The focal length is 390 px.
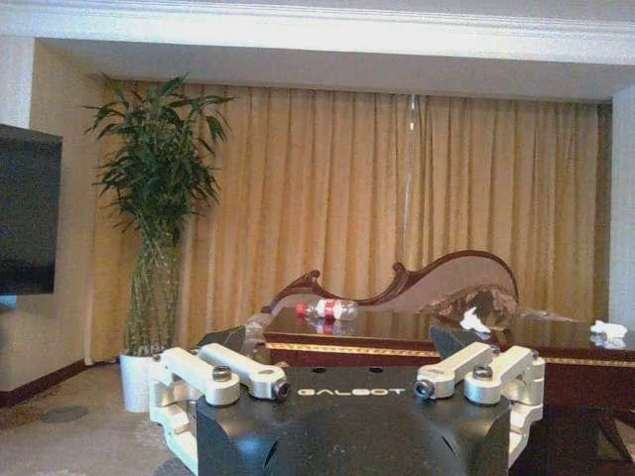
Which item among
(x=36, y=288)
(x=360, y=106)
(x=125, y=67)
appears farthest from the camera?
(x=360, y=106)

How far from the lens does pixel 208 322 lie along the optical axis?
309.2 cm

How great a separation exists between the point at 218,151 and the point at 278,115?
1.843 ft

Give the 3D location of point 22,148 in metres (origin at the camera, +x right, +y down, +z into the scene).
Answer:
(-1.647, -0.532, 2.145)

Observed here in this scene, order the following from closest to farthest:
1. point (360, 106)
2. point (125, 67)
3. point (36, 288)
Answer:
point (36, 288) < point (125, 67) < point (360, 106)

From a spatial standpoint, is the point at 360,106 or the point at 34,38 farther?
the point at 360,106

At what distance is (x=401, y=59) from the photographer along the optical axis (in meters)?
2.444

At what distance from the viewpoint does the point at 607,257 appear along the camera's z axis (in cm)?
307.2

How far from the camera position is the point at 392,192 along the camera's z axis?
3131 millimetres

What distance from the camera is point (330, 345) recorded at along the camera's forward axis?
101.3cm

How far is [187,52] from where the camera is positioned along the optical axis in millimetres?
2500

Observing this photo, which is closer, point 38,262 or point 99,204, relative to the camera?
point 38,262

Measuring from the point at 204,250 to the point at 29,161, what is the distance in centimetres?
129.9

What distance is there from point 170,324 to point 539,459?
2111mm

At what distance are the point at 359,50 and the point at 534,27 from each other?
42.40 inches

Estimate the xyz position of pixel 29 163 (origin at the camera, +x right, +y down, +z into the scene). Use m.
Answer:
(-1.631, -0.455, 2.175)

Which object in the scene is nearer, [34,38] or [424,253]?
[34,38]

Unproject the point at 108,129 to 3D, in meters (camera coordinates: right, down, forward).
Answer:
(-1.319, -0.718, 2.427)

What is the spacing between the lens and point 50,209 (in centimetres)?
227.5

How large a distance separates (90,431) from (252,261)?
1533 millimetres

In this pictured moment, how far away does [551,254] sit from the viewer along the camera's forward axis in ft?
10.220

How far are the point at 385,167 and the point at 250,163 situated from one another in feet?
3.571

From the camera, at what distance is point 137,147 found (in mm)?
2362
